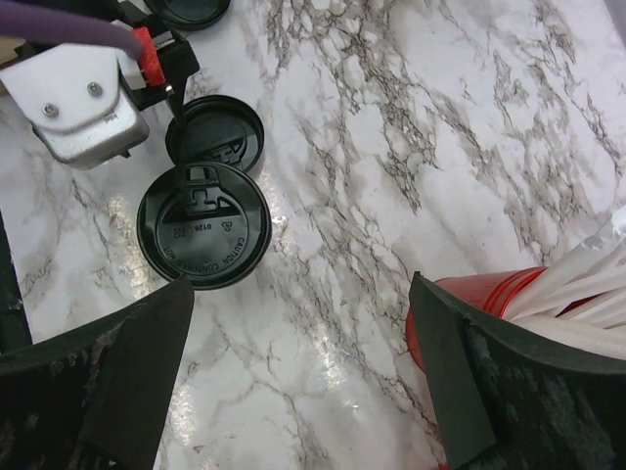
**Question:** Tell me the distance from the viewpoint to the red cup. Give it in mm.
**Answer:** 278 millimetres from the camera.

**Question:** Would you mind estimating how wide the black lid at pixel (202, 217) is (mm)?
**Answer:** 86 millimetres

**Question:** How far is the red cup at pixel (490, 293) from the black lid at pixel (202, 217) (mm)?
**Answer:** Around 210 millimetres.

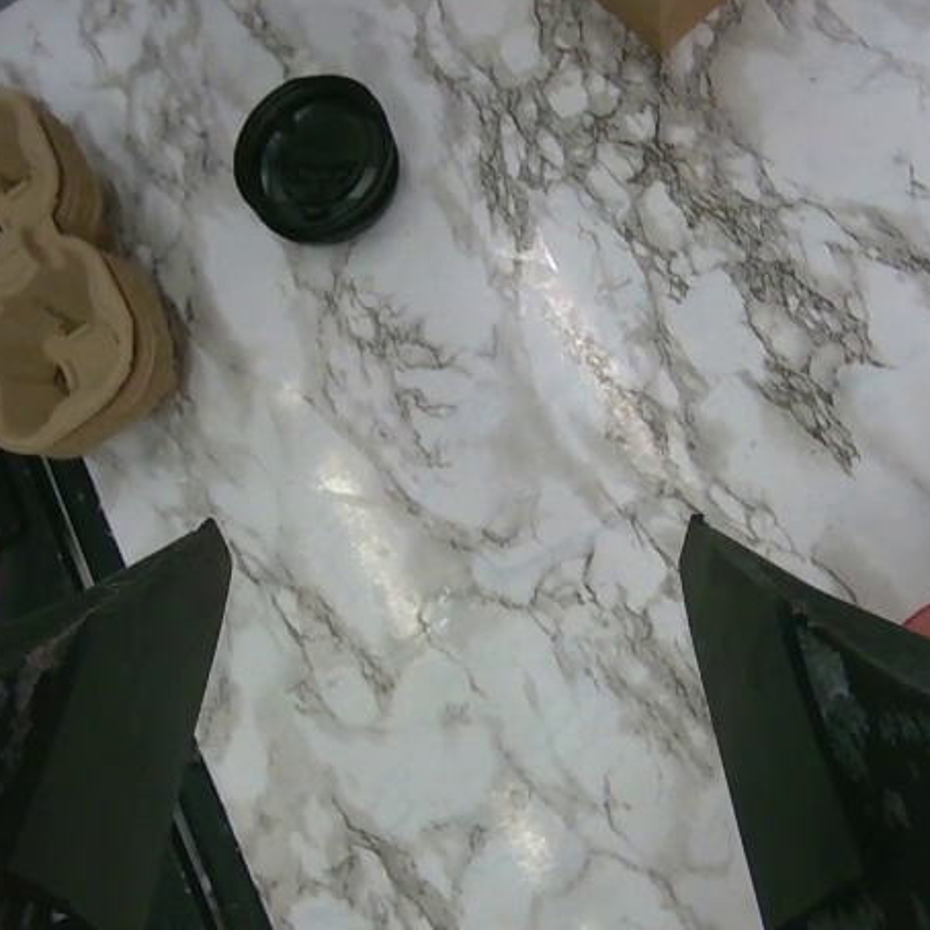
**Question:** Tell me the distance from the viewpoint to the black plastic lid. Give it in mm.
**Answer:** 456 millimetres from the camera.

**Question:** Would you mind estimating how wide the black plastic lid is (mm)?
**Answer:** 91 millimetres

